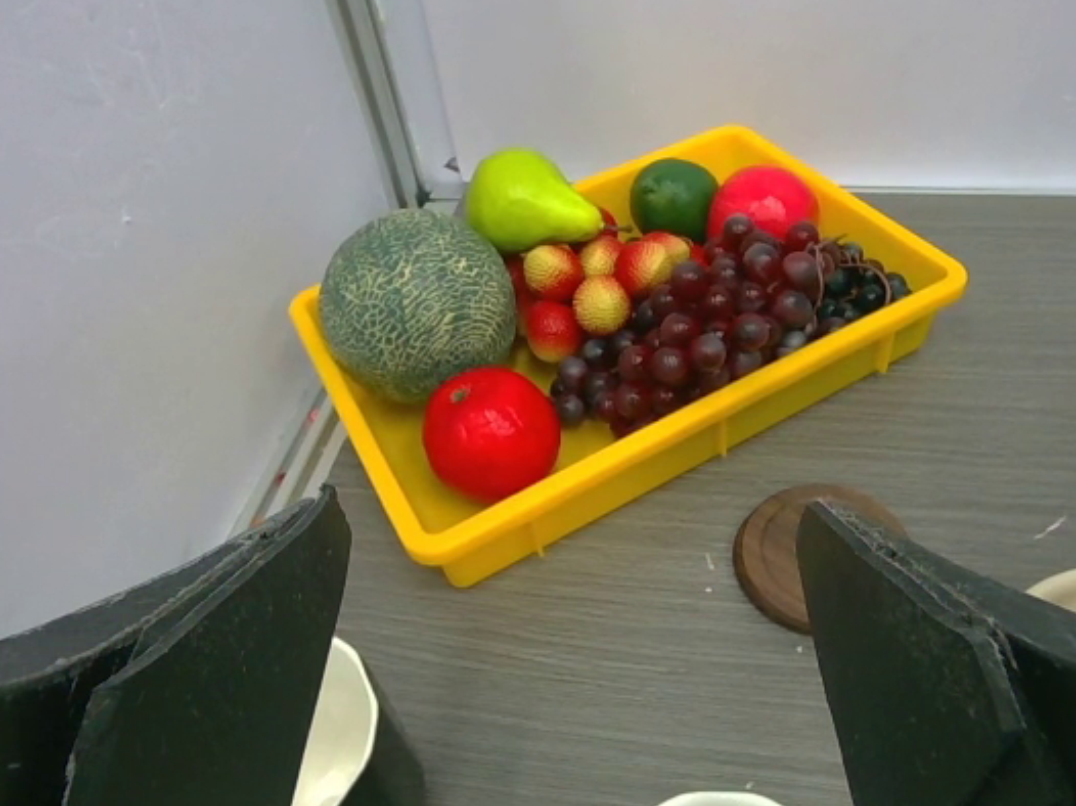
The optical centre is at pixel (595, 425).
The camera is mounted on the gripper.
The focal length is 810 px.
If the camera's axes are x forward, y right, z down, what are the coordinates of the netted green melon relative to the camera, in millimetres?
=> (449, -99, -68)
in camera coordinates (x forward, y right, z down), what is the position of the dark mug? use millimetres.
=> (278, -82, 130)
